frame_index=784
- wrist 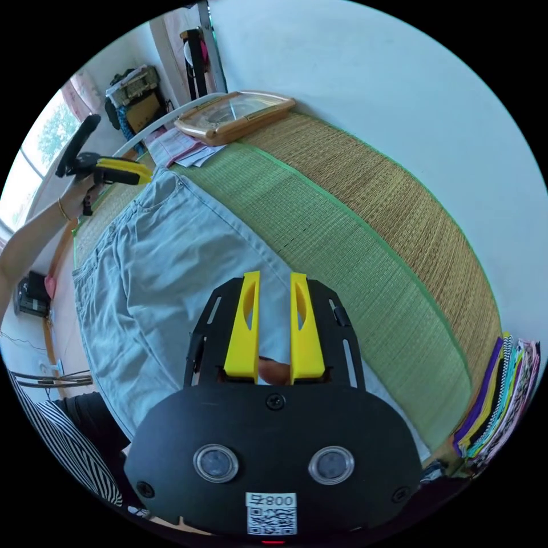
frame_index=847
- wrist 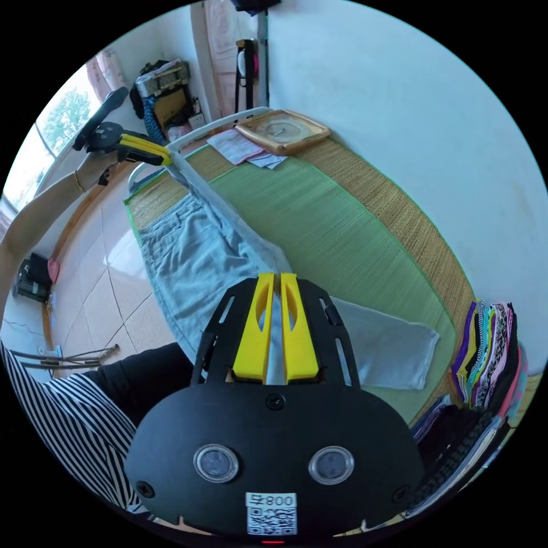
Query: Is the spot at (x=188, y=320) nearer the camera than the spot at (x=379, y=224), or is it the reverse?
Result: spot at (x=188, y=320)
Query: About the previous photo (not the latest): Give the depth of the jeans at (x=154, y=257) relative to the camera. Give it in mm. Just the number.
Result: 323
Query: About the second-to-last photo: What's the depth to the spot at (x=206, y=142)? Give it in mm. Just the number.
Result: 437
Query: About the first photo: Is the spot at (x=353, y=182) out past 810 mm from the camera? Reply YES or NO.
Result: NO
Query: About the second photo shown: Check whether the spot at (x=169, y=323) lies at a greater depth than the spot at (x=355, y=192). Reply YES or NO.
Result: NO
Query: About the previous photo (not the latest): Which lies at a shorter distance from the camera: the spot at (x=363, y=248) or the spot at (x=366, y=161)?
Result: spot at (x=363, y=248)
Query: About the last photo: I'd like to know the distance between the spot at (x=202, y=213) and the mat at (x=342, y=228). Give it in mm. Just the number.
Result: 541
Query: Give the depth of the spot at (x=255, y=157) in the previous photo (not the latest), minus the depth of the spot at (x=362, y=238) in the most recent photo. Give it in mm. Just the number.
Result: -150
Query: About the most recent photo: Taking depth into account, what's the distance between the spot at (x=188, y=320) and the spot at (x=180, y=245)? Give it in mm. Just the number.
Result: 271
